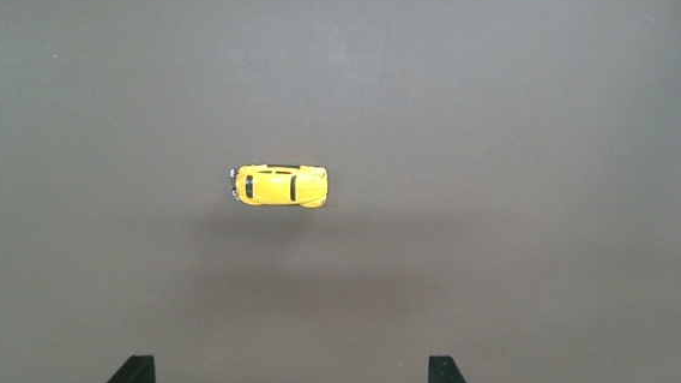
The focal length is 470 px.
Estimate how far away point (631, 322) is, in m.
0.57
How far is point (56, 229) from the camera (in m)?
0.57
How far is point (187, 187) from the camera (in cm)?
56.2
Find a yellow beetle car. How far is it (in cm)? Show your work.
Location: (259, 184)
Endpoints: (231, 183), (327, 187)
Span in pixels = sqrt((327 - 231)**2 + (187 - 183)**2) = 96 px
Real span ~ 11.1 cm
Depth = focal length * real span / span in pixels = 470 * 11.1 / 96 = 54.3 cm
